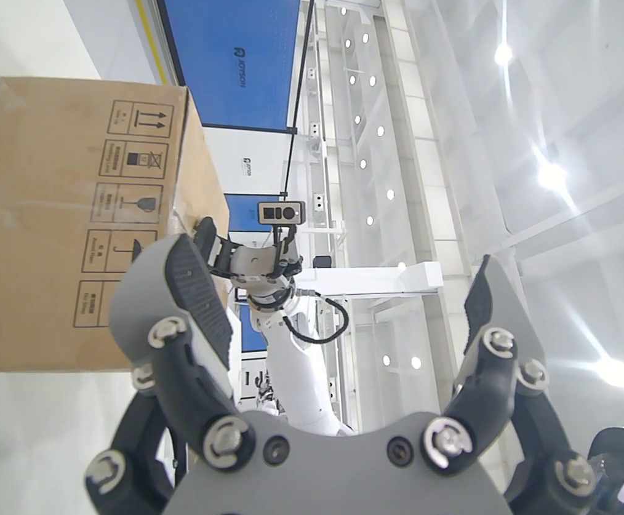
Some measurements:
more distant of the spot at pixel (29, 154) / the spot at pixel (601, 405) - the spot at pixel (601, 405)
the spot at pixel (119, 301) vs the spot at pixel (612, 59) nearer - the spot at pixel (119, 301)
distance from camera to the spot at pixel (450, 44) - 4.6 m
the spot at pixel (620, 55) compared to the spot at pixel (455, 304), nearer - the spot at pixel (620, 55)
